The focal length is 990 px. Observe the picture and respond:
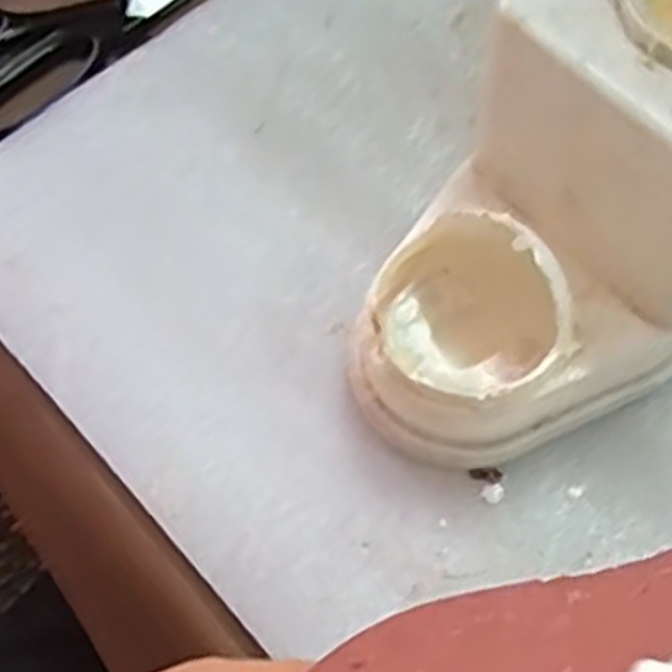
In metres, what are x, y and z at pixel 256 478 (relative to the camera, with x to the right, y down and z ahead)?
(-0.028, 0.050, 0.351)

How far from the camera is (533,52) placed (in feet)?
0.980

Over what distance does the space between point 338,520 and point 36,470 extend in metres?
0.118

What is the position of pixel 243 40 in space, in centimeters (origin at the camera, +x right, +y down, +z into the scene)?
(-4.0, -12.9, 43.6)

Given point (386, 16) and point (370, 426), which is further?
point (386, 16)

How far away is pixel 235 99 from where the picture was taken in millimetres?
424

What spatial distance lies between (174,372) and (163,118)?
11.6 cm

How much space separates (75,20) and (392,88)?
0.493ft

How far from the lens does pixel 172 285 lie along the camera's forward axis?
1.278 feet

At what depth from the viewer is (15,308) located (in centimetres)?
38.9

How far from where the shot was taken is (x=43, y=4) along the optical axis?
475mm

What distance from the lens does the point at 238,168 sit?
41.2 centimetres

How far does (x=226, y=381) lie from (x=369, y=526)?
0.251 ft

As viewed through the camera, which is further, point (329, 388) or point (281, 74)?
point (281, 74)

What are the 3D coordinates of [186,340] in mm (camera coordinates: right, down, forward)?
(-56, 2, 379)

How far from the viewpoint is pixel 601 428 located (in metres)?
0.352

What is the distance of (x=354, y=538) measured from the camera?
1.120ft

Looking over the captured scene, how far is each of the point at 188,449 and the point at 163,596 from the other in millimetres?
55

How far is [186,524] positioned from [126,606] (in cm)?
4.5

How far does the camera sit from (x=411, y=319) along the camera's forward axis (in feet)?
1.147
